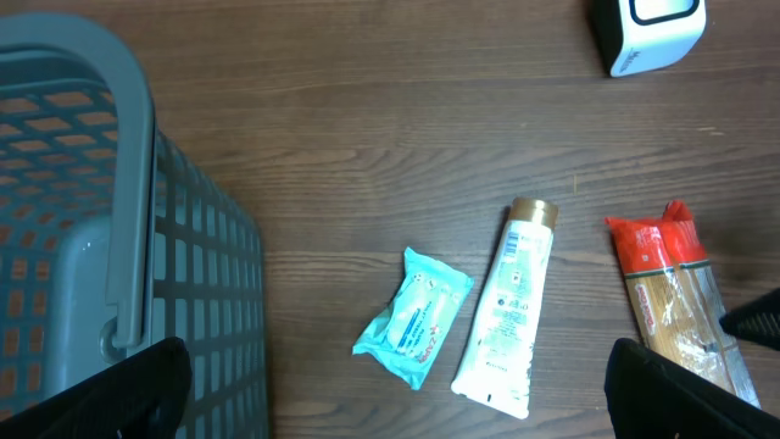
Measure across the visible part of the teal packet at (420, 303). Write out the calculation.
True size ≈ 12.2 cm
Endpoints: (386, 367), (443, 263)
Size in the image = √((443 − 386)² + (367 − 263)²) = 119 px
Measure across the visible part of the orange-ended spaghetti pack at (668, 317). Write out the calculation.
True size ≈ 8.3 cm
Endpoints: (640, 327), (720, 299)
Size in the image = √((720 − 640)² + (327 − 299)²) = 85 px
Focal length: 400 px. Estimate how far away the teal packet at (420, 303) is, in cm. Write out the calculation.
Depth = focal length × true size ÷ size in the image = 400 × 12.2 ÷ 119 = 41.0 cm
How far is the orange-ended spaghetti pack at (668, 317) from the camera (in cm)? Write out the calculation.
Depth = focal length × true size ÷ size in the image = 400 × 8.3 ÷ 85 = 39.1 cm
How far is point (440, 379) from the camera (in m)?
0.418
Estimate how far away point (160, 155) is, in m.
0.227
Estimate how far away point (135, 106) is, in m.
0.189
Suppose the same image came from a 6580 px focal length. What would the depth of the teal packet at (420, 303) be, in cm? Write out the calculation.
Depth = focal length × true size ÷ size in the image = 6580 × 12.2 ÷ 119 = 674.6 cm
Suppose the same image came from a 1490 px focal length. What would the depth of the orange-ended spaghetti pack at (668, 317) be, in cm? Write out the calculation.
Depth = focal length × true size ÷ size in the image = 1490 × 8.3 ÷ 85 = 145.5 cm
